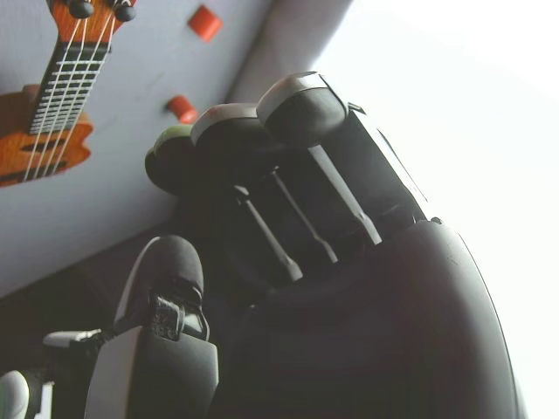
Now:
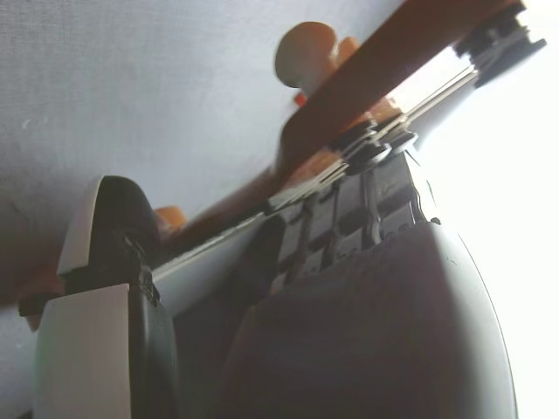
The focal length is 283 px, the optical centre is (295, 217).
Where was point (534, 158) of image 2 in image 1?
[394, 91]
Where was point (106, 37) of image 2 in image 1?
out of view
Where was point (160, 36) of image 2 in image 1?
out of view
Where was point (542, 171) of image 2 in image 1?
[401, 103]
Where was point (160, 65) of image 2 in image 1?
out of view
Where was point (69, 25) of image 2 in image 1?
out of view
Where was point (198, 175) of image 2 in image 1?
[106, 82]
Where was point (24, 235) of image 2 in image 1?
out of view
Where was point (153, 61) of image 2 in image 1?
out of view
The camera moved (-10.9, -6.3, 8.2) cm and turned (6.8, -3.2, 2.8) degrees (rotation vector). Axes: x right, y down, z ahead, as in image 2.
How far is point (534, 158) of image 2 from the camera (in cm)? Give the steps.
Match in image 1: (394, 91)
Lens distortion: small
With the camera's turn undone = (394, 91) rotated by (-6.8, 3.2, -2.8) degrees = (402, 122)
Parallax in x = 402 − 534 = -132 px
Pixels from centre = 402 − 295 = 107 px
Depth = (focal length × move right − pixels from centre × move ahead) / parallax = (283 × (-10.9) − 107 × 8.2) / (-132) = (-3084.7 − 877.4) / (-132) = -3962.1 / (-132) = 30.0 cm
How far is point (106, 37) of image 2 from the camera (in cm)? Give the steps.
Match in image 1: out of view, so can't triangulate
Estimated depth ≈ 12.1 cm
